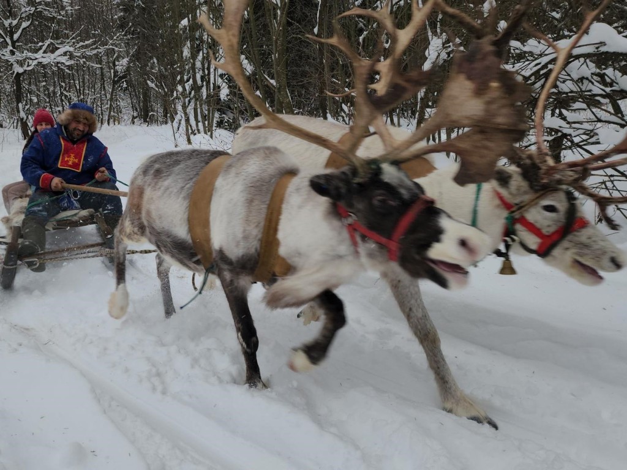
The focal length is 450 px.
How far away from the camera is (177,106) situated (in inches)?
675

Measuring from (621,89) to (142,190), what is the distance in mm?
4329

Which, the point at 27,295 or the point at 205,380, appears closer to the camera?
the point at 205,380

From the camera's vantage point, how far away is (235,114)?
43.5ft

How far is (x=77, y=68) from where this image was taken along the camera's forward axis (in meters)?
27.5

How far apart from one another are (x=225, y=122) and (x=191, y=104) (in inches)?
74.9

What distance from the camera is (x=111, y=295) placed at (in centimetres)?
365

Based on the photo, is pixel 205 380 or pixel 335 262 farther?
pixel 205 380

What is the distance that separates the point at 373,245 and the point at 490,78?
0.89 meters

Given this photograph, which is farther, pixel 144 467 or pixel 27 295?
pixel 27 295

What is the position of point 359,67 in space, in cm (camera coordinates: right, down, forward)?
(24, -86, 232)

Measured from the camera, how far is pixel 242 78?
240 centimetres

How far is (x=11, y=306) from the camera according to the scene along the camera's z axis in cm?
401

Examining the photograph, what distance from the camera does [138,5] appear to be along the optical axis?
20484 millimetres

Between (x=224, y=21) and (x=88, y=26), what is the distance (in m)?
26.3

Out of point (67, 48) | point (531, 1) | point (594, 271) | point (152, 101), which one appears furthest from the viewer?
point (152, 101)

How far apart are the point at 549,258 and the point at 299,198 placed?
5.16 ft

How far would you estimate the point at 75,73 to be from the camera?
96.9ft

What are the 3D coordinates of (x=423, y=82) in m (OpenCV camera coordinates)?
(0.52, -0.72, 2.12)

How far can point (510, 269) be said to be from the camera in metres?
3.05

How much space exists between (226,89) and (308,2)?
3539 millimetres

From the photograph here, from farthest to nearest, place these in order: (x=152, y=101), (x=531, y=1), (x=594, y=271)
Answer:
(x=152, y=101) → (x=594, y=271) → (x=531, y=1)

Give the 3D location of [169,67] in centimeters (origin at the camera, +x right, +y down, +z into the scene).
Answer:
(-494, -574, 1545)
